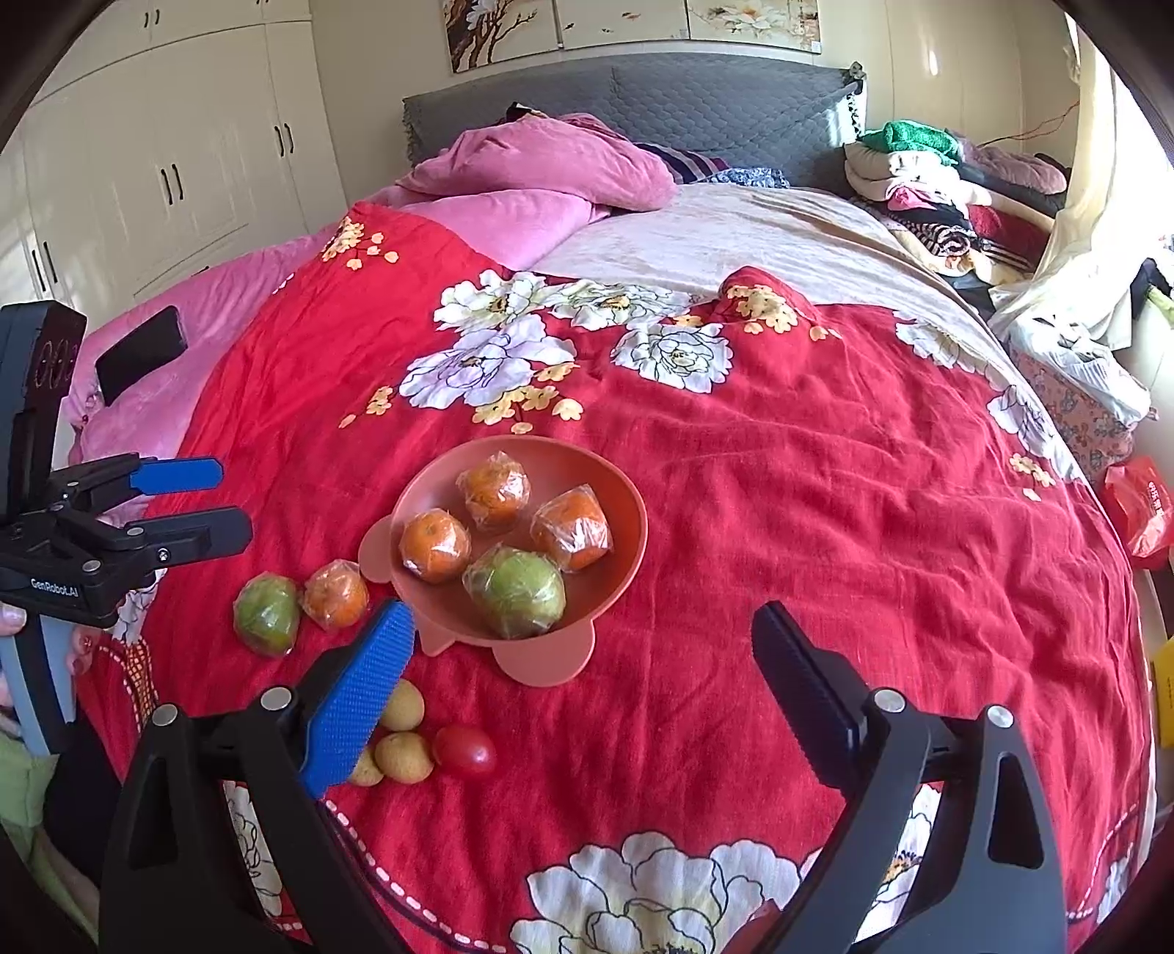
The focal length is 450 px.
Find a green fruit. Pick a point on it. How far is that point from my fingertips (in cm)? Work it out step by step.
Where the fingertips would meet: pixel (584, 608), depth ≈ 12.9 cm
Green fruit: pixel (515, 588), depth ≈ 20.0 cm
Ahead = object depth - fingertip depth = 20.0 - 12.9 = 7.1 cm
Right of the fingertips ≈ -3.1 cm
Down from the fingertips ≈ 1.1 cm
Straight-line distance = √(ahead² + right² + down²) = √(7.1² + (-3.1)² + 1.1²) = 7.8 cm
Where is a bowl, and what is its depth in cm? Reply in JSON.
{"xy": [552, 657], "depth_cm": 19.2}
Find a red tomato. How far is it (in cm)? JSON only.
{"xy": [462, 750], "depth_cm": 16.4}
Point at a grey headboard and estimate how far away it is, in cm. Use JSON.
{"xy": [735, 111], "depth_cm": 127.0}
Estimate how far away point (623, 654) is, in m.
0.192
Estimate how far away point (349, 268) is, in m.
0.429
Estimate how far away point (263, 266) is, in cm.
42.8
